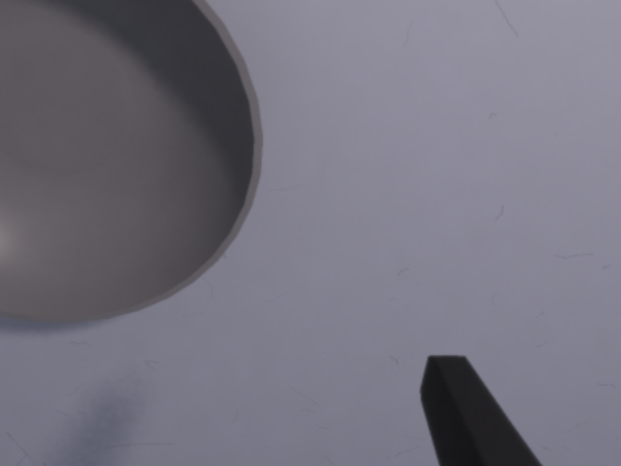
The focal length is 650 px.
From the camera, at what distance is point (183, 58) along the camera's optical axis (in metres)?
0.23

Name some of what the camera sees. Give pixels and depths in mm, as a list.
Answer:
- bowl (22, 110): 241 mm

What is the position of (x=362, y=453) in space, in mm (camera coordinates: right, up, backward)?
(29, -129, -398)

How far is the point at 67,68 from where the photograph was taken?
0.768 feet

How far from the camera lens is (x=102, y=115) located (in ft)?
0.81

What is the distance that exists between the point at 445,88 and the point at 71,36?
0.476ft

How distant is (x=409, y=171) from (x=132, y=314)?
0.15 metres

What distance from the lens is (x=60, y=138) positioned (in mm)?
250

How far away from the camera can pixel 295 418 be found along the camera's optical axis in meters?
0.37

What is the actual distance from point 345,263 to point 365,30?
0.366 feet

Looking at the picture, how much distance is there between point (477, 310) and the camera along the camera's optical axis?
337 millimetres

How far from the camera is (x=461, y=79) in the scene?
262 mm

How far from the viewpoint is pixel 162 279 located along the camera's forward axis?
10.14 inches

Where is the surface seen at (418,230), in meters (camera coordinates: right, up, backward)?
(0.048, 0.001, -0.304)
